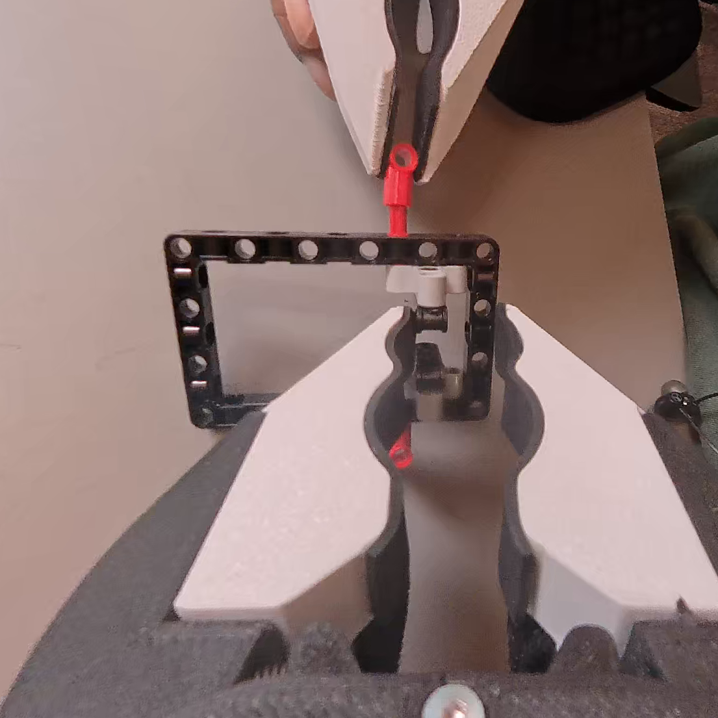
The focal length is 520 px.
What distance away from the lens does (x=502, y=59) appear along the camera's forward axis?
0.725ft

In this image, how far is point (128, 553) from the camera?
7.7cm

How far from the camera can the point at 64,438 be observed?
0.16 meters

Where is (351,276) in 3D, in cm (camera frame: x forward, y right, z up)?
(19.6, -0.1, 3.0)

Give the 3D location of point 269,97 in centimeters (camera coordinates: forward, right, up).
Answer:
(19.7, -2.9, 9.4)

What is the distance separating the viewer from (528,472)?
0.259 ft

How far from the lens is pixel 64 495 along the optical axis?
0.522 feet

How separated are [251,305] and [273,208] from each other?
0.04 meters

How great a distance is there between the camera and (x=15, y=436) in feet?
0.52

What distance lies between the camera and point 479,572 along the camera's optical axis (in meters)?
0.19

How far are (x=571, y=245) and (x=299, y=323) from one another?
13.5 centimetres

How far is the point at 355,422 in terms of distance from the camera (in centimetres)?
9.4

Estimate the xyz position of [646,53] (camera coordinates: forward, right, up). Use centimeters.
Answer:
(24.5, 14.8, 15.7)

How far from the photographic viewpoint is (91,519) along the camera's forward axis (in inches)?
6.29
